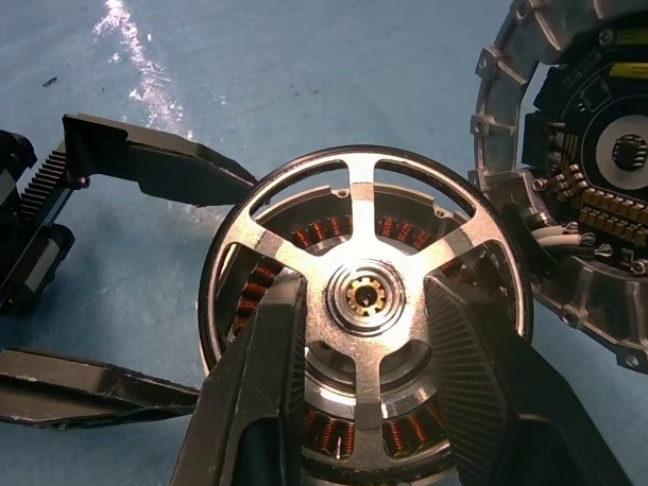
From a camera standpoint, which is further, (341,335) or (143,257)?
(143,257)

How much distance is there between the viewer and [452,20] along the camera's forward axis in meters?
0.27

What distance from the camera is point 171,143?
5.65 inches

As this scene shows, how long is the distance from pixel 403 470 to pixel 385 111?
182 mm

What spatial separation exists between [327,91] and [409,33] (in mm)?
78

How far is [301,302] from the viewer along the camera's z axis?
0.276ft

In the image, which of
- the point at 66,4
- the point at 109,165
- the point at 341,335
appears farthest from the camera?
the point at 66,4

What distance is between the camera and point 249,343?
72 millimetres

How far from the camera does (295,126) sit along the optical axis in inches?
8.73

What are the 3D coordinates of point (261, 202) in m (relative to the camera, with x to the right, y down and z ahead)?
(-0.016, -0.010, 0.106)

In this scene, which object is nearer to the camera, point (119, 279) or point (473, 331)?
point (473, 331)

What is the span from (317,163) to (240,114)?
0.14 meters

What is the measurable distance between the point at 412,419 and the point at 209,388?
0.05 m

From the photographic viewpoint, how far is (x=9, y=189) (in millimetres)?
125

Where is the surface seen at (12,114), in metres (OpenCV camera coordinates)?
(-0.178, -0.074, 0.234)

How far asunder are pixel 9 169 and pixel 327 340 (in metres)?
0.11

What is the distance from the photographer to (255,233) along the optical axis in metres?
0.10

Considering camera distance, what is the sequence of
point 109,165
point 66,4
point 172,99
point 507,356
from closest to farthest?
point 507,356
point 109,165
point 172,99
point 66,4

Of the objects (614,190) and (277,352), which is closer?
(277,352)

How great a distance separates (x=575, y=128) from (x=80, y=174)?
0.16 meters

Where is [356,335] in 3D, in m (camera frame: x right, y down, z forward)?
(0.007, 0.021, 0.095)

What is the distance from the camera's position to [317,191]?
10.7cm

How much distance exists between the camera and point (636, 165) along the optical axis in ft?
0.30
